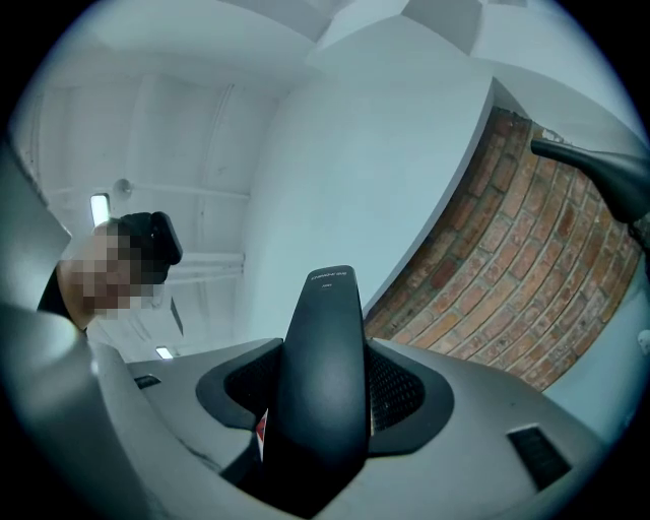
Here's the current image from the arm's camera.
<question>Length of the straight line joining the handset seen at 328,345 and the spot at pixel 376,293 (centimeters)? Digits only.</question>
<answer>41.2</answer>
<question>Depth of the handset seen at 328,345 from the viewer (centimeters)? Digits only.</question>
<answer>9.6</answer>
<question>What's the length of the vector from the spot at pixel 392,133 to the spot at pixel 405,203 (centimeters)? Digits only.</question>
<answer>24.5</answer>
